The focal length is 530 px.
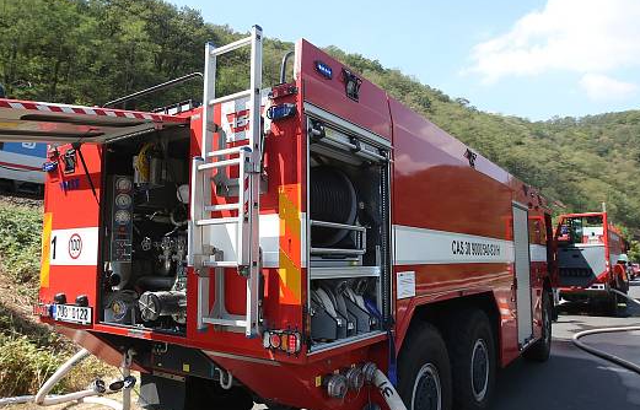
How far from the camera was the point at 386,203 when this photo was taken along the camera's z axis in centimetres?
376

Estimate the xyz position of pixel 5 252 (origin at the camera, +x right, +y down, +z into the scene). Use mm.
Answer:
(-5536, 833, 9265)

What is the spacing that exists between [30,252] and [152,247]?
6.36 m

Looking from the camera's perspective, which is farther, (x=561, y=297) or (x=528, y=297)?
(x=561, y=297)

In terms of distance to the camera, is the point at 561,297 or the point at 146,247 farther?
the point at 561,297

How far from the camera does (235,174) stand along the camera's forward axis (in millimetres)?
3273

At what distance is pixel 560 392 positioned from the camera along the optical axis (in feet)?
21.9

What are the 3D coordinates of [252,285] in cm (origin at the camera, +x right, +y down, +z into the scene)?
(-38, 45, 297)

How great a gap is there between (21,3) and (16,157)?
997 centimetres

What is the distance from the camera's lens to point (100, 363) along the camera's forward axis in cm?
649

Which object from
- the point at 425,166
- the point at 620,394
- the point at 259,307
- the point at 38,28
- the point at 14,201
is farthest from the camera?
the point at 38,28

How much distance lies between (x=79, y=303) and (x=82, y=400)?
74.0 inches

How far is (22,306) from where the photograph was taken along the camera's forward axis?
7750 mm

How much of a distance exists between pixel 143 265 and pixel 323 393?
2046 mm

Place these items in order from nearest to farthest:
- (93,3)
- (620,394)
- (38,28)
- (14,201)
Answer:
(620,394), (14,201), (38,28), (93,3)

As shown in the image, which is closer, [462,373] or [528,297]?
[462,373]

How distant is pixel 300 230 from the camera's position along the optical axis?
2951 millimetres

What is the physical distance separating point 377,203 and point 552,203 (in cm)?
850

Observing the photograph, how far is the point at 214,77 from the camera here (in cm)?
345

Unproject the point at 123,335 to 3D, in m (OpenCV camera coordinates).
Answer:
(-1.44, 0.96, 3.86)

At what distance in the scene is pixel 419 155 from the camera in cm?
436

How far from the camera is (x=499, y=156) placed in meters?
70.5

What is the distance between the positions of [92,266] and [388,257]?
2305 mm
